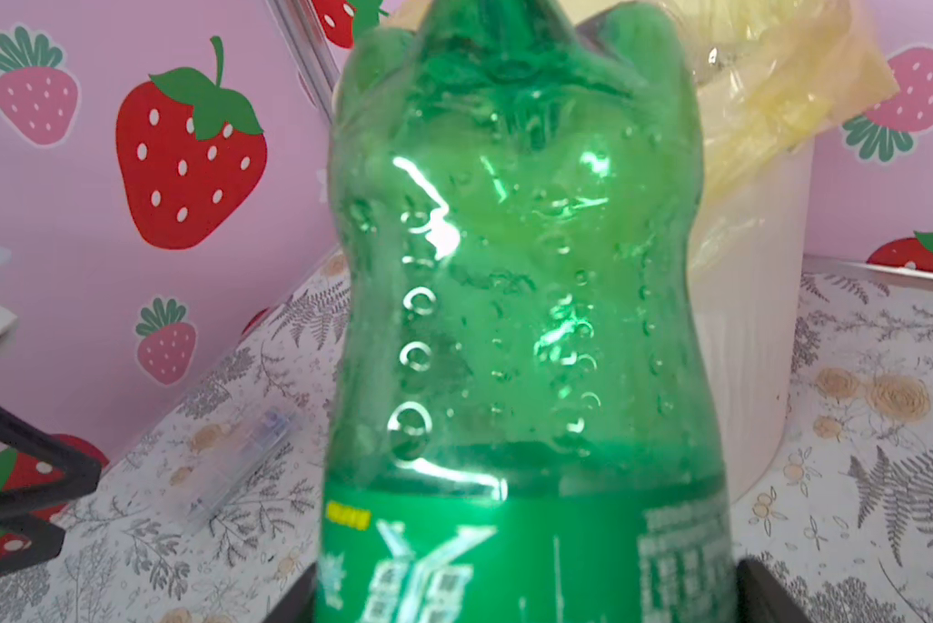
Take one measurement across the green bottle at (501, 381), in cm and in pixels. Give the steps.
Real span ≈ 4.9 cm
Edge pixels: (339, 381), (706, 381)
Span in the image = 706 − 339 = 367 px
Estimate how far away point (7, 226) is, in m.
0.556
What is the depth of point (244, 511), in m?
0.515
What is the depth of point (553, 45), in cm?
8.0
